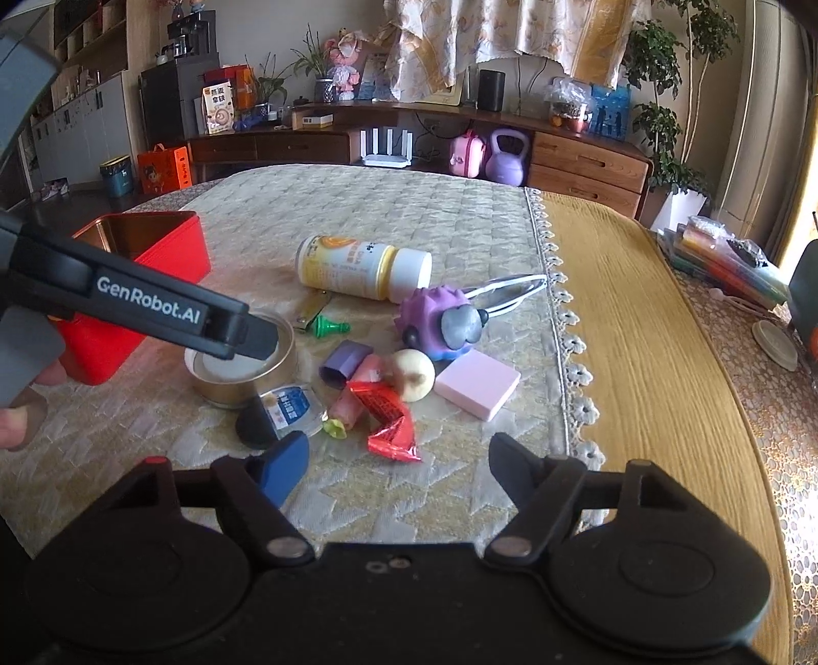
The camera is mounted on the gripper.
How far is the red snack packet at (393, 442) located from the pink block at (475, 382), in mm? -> Somewhere around 68 mm.
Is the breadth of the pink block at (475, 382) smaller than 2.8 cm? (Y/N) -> N
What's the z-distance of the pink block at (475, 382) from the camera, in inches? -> Around 9.1 in.
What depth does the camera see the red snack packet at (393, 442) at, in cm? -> That's 19.3 cm.
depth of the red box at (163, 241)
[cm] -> 26.9 cm.
